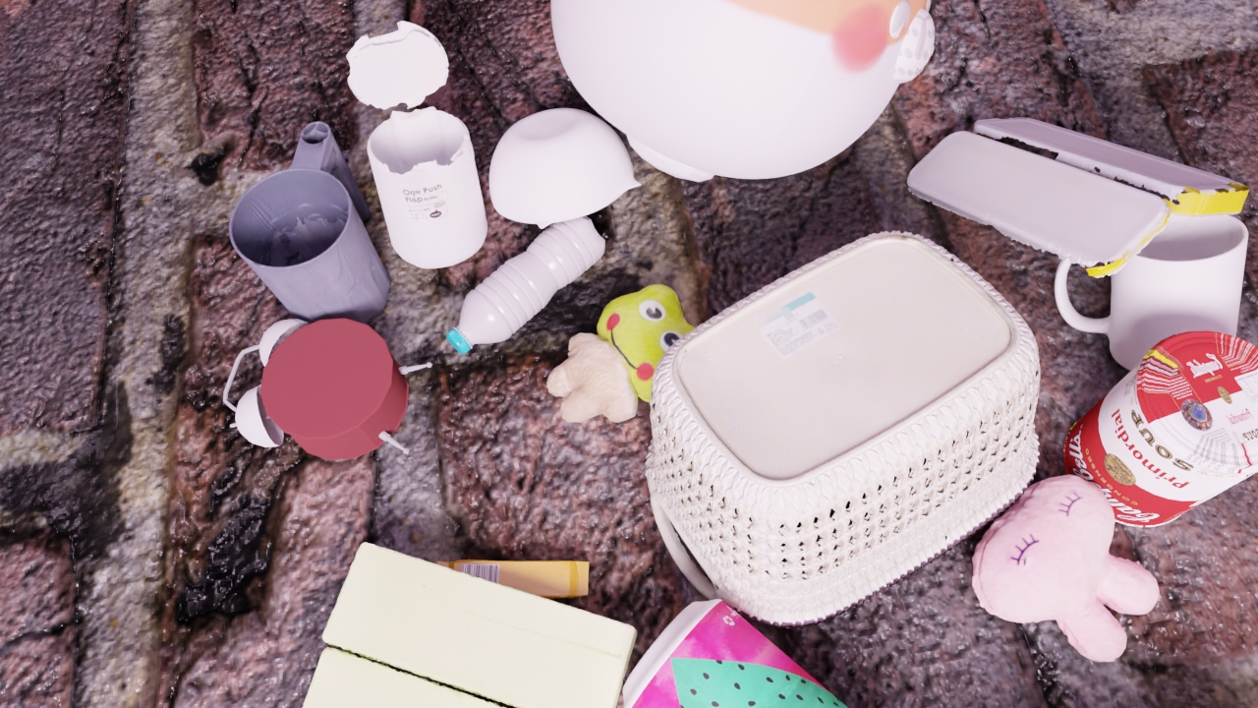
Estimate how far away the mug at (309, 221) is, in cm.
66.5
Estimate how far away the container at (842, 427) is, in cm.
56.0
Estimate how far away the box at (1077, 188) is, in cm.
63.6
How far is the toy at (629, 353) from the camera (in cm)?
64.1
